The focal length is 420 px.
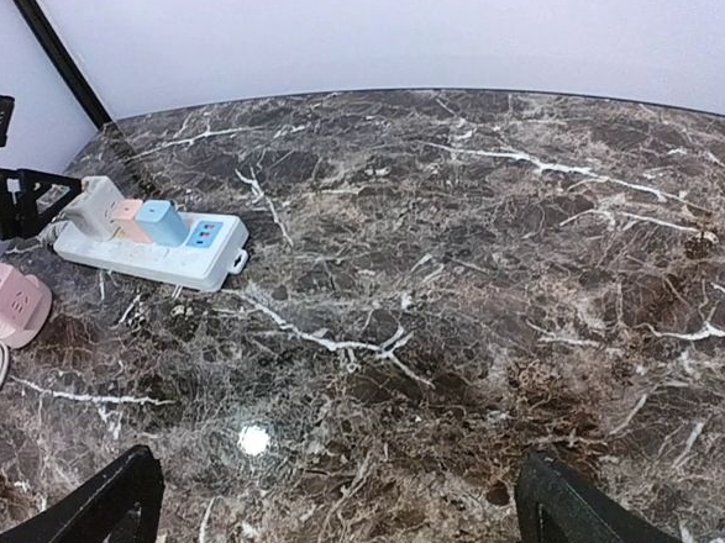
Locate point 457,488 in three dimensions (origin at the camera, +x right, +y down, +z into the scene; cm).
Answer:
(6.5, 14.4, 25.4)

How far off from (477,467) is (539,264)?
6.86 inches

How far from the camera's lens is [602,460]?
0.239 m

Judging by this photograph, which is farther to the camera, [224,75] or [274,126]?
[224,75]

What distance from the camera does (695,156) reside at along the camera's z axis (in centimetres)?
36.7

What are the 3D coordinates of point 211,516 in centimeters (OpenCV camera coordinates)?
(-11.1, 18.6, 26.9)

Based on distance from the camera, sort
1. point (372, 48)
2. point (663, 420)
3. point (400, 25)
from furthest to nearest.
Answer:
point (372, 48) > point (400, 25) > point (663, 420)

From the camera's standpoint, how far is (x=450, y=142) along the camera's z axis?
1.490ft

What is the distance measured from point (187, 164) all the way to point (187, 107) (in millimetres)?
246

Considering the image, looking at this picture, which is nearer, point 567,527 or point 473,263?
point 567,527

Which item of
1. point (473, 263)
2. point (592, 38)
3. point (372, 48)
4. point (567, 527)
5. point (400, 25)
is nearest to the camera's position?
point (567, 527)

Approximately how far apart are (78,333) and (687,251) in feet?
2.089

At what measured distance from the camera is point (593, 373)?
27.6 centimetres

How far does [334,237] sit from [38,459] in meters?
0.391

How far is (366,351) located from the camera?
12.97 inches

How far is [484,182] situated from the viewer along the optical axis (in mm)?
408

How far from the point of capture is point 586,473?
23.7 cm

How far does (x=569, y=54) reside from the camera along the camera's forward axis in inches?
17.81

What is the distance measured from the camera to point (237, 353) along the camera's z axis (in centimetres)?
35.1

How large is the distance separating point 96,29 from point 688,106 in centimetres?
98.0

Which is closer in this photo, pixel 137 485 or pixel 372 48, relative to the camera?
pixel 137 485

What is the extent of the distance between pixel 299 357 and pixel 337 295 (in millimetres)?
64

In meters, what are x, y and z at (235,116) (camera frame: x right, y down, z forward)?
(-0.193, -0.238, 0.599)
